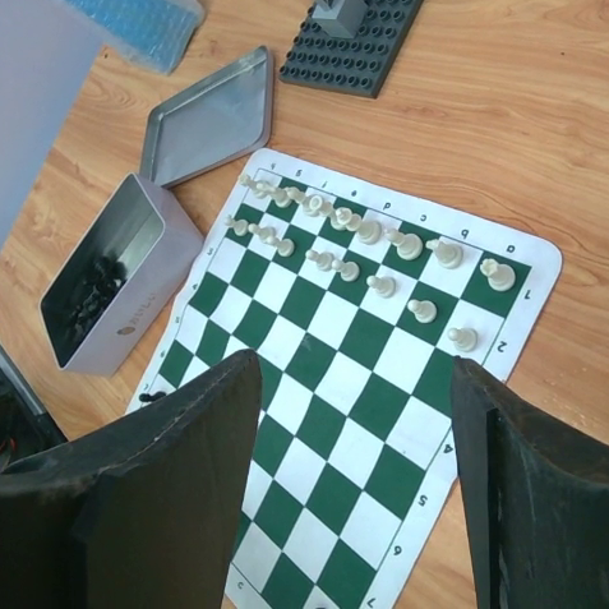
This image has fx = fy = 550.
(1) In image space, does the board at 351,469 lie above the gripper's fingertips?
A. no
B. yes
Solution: A
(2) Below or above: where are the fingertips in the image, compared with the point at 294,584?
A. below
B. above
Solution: B
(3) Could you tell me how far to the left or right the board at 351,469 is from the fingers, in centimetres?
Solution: left 1.1 centimetres
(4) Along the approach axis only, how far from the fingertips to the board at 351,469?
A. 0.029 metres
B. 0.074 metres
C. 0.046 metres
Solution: B
